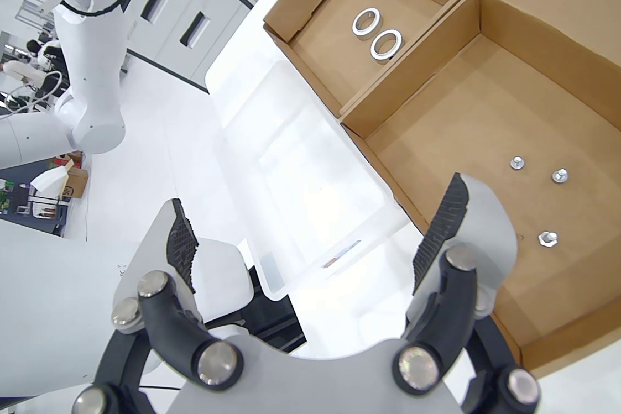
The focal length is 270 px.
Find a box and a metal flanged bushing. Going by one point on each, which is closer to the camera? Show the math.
Box: pixel (559, 65), depth ≈ 24.9 cm
Metal flanged bushing: pixel (375, 47), depth ≈ 40.9 cm
Compare the depths: 24.9 < 40.9
Closer to the camera: box
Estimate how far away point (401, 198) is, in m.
0.291
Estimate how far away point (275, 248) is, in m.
0.395
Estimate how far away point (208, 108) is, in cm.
220.2
